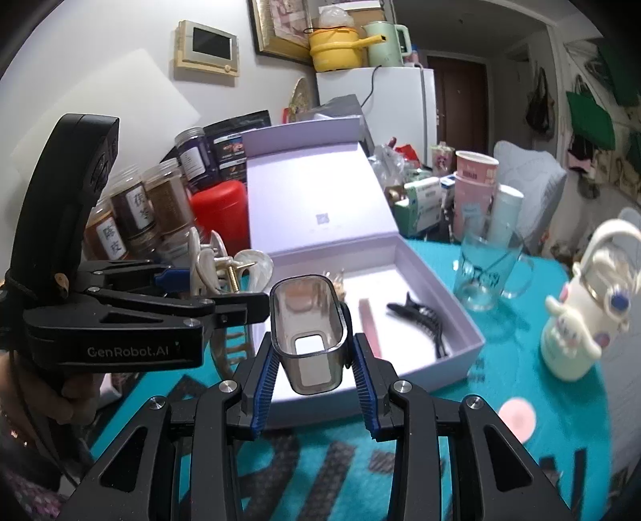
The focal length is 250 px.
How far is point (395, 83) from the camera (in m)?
0.752
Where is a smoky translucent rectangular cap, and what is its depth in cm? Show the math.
Position in the image: (308, 321)
Endpoints: (298, 276), (321, 392)
Size in the image = √((321 − 298)² + (392 − 276)²) = 118 px
Real size ≈ 6.0 cm
Depth = focal length × real size ÷ size in the image = 250 × 6.0 ÷ 118 = 12.7 cm
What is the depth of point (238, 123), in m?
0.400
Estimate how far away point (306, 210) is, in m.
0.376
